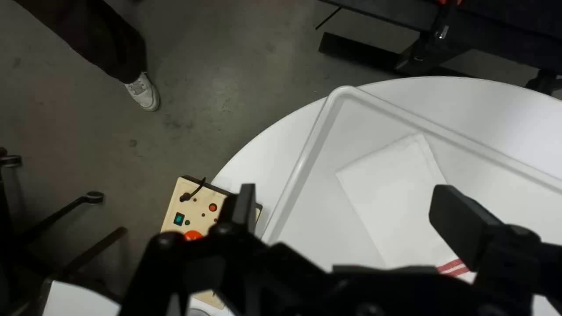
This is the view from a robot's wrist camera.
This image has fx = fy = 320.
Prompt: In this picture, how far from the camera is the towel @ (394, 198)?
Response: Roughly 53.4 centimeters from the viewpoint.

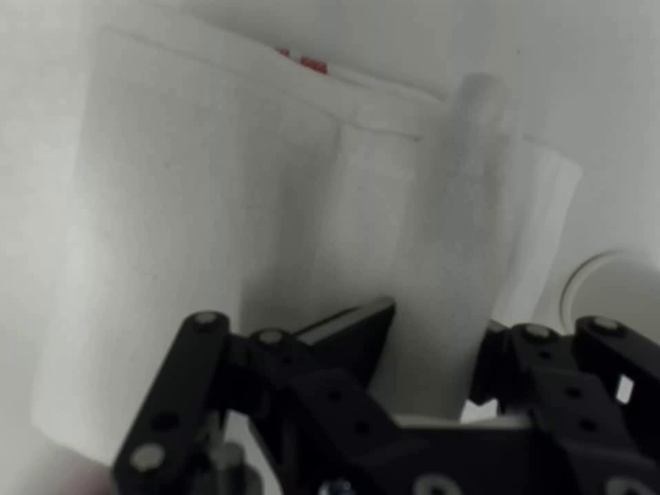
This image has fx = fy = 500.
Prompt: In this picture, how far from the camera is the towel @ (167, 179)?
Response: Roughly 17.8 centimeters from the viewpoint.

